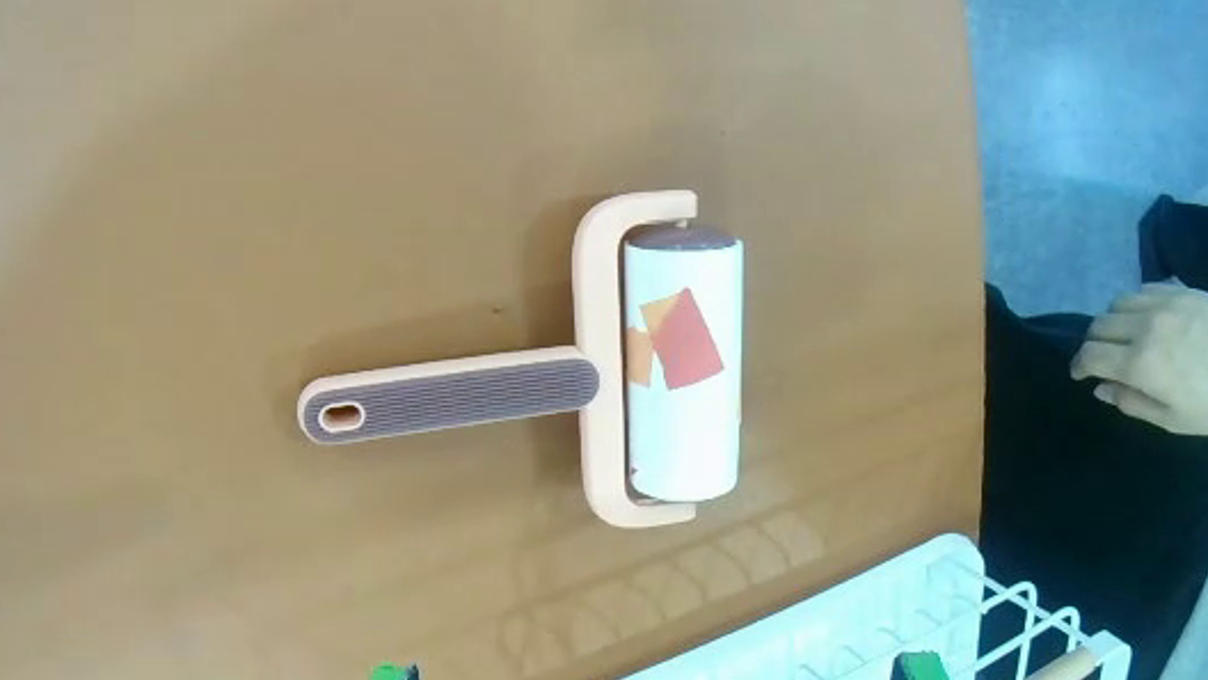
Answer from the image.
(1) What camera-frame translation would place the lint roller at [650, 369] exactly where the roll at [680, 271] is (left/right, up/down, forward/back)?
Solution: 10 mm right / 33 mm up / 19 mm back
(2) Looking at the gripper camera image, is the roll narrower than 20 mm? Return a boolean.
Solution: false
